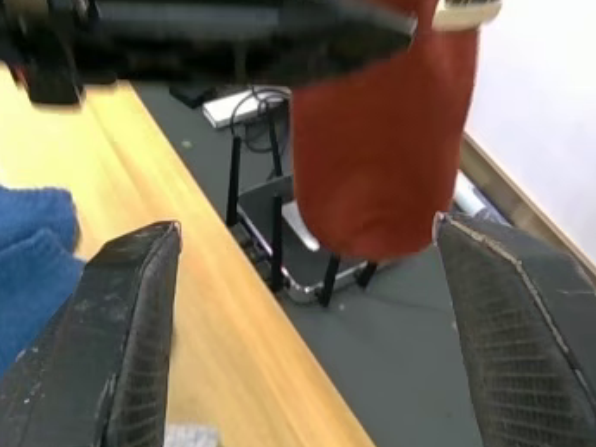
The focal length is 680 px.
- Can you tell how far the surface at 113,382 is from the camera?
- ~65 mm
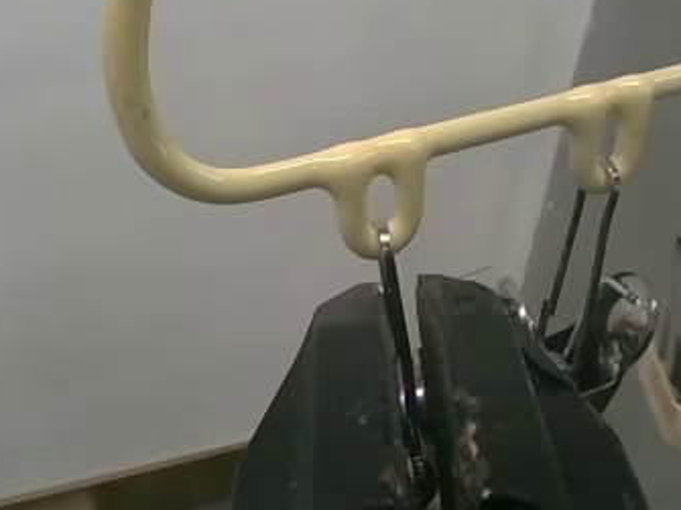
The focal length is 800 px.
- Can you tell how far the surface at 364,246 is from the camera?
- ~121 mm
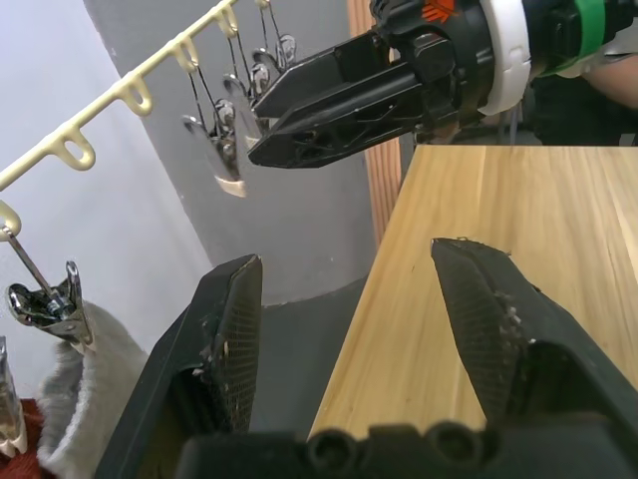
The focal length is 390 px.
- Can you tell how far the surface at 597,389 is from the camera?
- ~60 mm
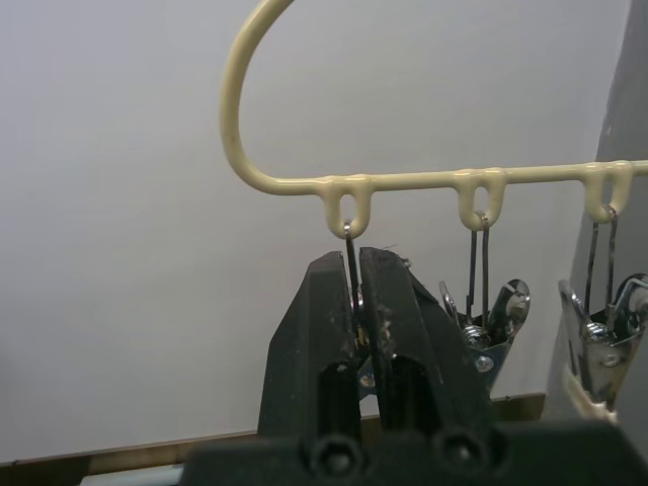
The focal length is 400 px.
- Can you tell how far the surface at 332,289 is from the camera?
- ~82 mm
